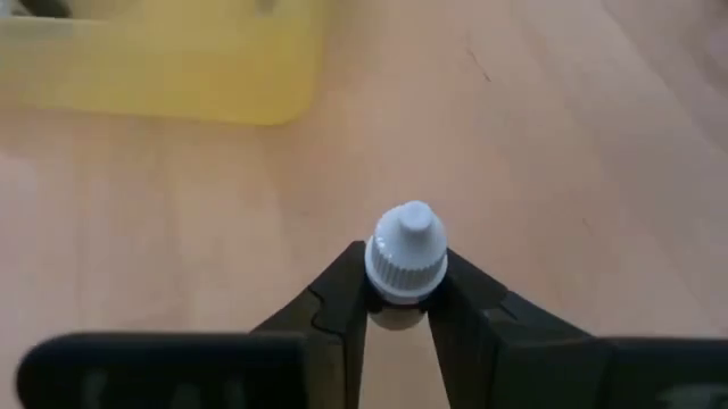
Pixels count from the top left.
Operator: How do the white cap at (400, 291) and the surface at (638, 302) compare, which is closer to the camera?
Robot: the white cap at (400, 291)
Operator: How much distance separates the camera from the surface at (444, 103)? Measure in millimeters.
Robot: 173mm
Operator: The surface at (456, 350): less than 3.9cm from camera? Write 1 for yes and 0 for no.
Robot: 0
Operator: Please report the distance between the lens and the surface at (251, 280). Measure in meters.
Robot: 0.148m
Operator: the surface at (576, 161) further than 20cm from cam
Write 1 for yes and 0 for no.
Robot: 0
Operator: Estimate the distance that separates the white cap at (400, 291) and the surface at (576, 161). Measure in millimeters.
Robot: 117mm
